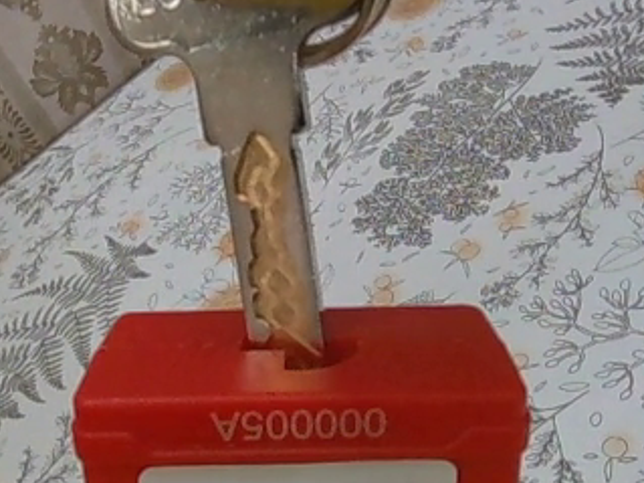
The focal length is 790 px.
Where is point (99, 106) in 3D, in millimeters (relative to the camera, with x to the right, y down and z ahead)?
(-173, -105, 613)

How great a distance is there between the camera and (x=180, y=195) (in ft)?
1.630

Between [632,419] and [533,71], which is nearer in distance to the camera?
[632,419]

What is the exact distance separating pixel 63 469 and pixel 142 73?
14.00 inches

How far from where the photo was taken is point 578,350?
0.329m

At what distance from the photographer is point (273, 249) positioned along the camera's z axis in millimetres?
69

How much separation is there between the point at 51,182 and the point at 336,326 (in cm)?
52.4

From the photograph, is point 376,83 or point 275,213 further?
point 376,83

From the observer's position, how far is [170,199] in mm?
498

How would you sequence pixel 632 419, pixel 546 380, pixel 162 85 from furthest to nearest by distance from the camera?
1. pixel 162 85
2. pixel 546 380
3. pixel 632 419

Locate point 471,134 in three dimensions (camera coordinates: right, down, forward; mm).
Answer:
(83, -59, 448)

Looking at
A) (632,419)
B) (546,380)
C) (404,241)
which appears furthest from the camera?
(404,241)

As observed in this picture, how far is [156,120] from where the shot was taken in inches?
22.48

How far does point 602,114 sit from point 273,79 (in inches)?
15.42

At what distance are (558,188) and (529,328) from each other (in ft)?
0.286

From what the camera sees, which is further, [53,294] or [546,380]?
[53,294]

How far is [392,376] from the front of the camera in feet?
0.220

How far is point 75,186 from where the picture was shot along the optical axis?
1.785 feet

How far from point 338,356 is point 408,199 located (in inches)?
14.15

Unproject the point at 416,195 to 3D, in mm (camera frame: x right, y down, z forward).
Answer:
(50, -24, 428)

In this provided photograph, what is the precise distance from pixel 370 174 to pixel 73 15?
31.1 centimetres

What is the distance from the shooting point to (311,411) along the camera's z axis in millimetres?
64

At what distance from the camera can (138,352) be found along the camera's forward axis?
0.072 metres
